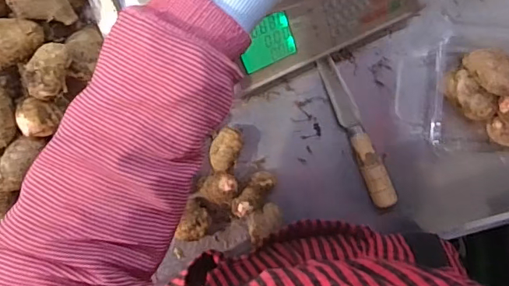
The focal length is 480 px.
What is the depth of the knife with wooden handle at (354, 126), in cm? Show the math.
Edges: (325, 57), (388, 207)
Actual size ≈ 18.0 cm
Apparent size = √((388 − 325)² + (207 − 57)²) = 163 px
Depth = focal length × actual size ÷ apparent size = 480 × 18.0 ÷ 163 = 53.0 cm
